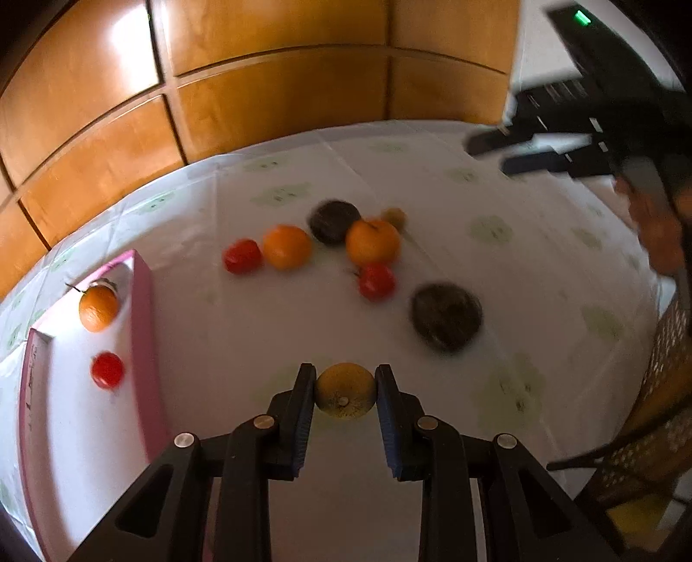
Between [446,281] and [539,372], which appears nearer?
[539,372]

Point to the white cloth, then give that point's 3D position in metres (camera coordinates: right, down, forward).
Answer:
(433, 182), at (0.109, -0.147, 0.290)

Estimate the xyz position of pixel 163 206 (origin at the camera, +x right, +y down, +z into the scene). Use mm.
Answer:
(-236, -124, 273)

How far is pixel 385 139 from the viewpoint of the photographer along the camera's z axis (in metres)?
0.37

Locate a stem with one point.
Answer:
[75,288]

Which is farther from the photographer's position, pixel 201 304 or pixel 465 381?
pixel 201 304

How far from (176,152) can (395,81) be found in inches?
16.55

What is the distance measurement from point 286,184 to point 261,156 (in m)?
0.11

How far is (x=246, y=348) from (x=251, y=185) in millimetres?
217

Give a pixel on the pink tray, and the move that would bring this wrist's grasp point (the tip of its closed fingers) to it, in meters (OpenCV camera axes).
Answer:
(145, 303), offset (-0.157, -0.033, 0.037)

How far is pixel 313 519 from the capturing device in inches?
4.00

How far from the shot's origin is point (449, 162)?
331 millimetres

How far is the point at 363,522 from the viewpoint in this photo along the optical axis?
0.10 meters

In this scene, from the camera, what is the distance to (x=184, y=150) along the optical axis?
0.34 metres

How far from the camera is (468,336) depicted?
0.15 metres

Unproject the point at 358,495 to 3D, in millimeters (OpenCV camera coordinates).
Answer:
(7, 100, 111)

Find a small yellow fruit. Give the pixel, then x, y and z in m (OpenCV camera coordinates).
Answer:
(345, 391), at (0.000, 0.035, 0.098)

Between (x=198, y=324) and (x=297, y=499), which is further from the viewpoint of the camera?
(x=198, y=324)

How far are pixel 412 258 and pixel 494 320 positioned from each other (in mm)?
83

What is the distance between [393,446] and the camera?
68 millimetres

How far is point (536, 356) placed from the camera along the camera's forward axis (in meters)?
0.15
